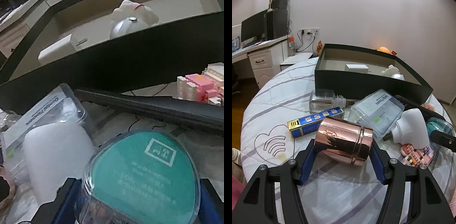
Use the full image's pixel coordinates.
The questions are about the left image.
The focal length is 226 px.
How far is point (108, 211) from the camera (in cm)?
8.8
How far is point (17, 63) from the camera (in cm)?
28.8
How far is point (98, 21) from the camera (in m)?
0.346
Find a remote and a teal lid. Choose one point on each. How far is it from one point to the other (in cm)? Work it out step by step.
Remote: pixel (177, 114), depth ≈ 11.4 cm
Teal lid: pixel (142, 181), depth ≈ 9.6 cm
Difference in the image plane ≈ 3.5 cm
Depth difference = 11.4 - 9.6 = 1.8 cm
Distance = √(difference in the image plane² + depth difference²) = √(3.5² + 1.8²) = 3.9 cm
